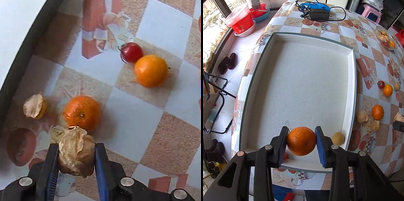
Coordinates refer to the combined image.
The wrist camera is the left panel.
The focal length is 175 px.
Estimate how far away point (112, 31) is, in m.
0.191
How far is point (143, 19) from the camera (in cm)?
18.4
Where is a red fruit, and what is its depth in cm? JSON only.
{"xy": [132, 52], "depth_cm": 17.0}
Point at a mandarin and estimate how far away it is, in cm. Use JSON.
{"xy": [82, 112], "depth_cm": 16.7}
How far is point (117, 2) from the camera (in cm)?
19.1
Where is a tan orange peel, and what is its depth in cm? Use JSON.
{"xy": [77, 154], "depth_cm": 10.6}
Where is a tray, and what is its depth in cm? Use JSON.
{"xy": [24, 43], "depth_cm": 17.8}
